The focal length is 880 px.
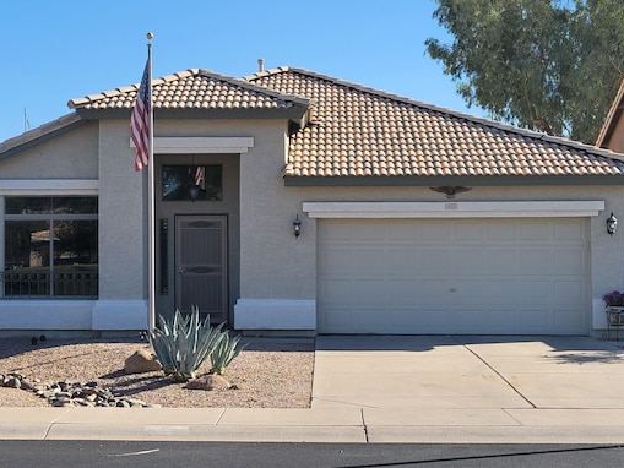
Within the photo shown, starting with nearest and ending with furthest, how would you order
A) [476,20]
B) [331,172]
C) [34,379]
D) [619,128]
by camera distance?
[34,379], [331,172], [619,128], [476,20]

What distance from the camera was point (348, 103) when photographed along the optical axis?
62.3 feet

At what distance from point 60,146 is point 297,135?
4.54 meters

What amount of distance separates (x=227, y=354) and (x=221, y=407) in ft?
5.87

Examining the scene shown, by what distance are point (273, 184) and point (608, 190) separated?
20.0 feet

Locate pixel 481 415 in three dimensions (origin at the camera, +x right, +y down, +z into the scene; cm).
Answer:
(188, 202, 978)

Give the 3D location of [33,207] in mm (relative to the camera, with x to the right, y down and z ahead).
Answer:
(-5211, -494, 16257)

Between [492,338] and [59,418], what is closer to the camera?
[59,418]

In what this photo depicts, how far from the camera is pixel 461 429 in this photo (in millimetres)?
9105

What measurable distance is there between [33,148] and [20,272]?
91.6 inches

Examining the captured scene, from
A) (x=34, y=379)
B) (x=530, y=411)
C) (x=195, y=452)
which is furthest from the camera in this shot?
(x=34, y=379)

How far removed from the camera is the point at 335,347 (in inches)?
592

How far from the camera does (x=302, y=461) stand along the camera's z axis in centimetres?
790

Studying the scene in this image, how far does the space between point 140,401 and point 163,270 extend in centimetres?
696

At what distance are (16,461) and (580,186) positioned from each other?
11.5 m

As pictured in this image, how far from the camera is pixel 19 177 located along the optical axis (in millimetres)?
16155

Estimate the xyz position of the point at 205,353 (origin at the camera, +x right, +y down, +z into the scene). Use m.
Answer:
(-1.45, 1.62, 11.84)

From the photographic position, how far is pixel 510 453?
825cm

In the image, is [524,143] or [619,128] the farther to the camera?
[619,128]

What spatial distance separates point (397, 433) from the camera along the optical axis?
29.4 feet

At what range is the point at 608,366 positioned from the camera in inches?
519

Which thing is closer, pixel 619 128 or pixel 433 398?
pixel 433 398

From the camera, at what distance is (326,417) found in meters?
9.63
